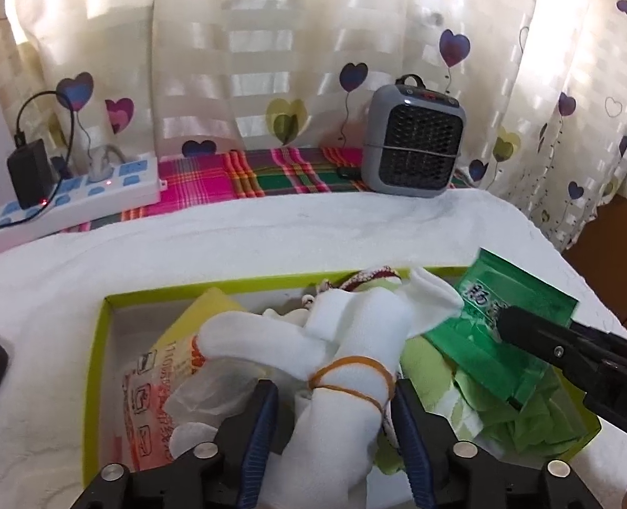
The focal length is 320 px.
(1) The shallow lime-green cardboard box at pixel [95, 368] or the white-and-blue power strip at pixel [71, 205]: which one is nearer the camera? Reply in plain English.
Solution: Between the white-and-blue power strip at pixel [71, 205] and the shallow lime-green cardboard box at pixel [95, 368], the nearer to the camera turns out to be the shallow lime-green cardboard box.
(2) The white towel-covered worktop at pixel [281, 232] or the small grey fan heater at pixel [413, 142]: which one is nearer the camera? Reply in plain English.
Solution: Between the small grey fan heater at pixel [413, 142] and the white towel-covered worktop at pixel [281, 232], the nearer to the camera turns out to be the white towel-covered worktop.
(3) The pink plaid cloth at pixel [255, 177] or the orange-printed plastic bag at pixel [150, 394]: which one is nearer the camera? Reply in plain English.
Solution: Between the orange-printed plastic bag at pixel [150, 394] and the pink plaid cloth at pixel [255, 177], the nearer to the camera turns out to be the orange-printed plastic bag.
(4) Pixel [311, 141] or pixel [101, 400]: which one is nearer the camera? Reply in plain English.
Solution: Between pixel [101, 400] and pixel [311, 141], the nearer to the camera turns out to be pixel [101, 400].
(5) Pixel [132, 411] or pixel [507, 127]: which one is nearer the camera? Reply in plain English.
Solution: Between pixel [507, 127] and pixel [132, 411], the nearer to the camera turns out to be pixel [132, 411].
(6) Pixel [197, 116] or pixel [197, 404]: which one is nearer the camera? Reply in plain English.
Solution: Between pixel [197, 404] and pixel [197, 116], the nearer to the camera turns out to be pixel [197, 404].
